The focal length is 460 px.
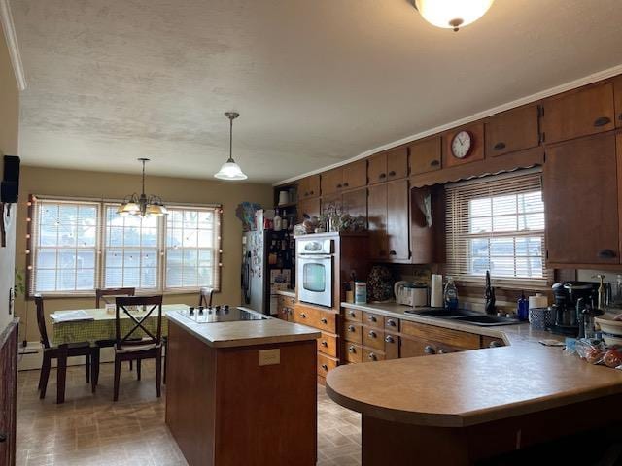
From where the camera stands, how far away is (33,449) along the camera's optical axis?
3.12 meters

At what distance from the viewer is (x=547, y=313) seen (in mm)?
2812

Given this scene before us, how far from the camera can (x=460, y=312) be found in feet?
12.8

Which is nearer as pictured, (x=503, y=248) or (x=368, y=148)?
(x=503, y=248)

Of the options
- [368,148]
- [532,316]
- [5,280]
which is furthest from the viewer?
[368,148]

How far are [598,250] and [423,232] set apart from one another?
1681 mm

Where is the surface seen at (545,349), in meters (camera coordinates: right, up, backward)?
(1.15, -0.57, -2.23)

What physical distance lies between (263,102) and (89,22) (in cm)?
129

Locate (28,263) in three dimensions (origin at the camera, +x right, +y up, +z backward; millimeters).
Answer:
(-3389, -367, -5492)

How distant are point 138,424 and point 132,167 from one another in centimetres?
323

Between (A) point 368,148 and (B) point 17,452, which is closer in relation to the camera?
(B) point 17,452

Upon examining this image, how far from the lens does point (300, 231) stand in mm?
5391

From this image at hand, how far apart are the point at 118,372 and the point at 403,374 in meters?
3.32

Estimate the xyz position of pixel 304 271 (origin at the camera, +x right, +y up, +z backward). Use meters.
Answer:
(-0.07, -0.44, -5.23)

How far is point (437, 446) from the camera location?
58.4 inches

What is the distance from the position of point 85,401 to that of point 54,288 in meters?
2.06

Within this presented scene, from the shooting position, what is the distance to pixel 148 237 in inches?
244

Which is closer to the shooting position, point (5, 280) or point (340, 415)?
point (5, 280)

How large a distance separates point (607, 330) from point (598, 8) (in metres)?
1.41

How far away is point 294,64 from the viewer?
2570 mm

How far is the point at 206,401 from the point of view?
257 centimetres

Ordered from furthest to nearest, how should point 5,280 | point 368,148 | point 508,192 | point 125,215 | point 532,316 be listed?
point 125,215
point 368,148
point 508,192
point 532,316
point 5,280

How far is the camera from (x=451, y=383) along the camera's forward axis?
5.29 feet
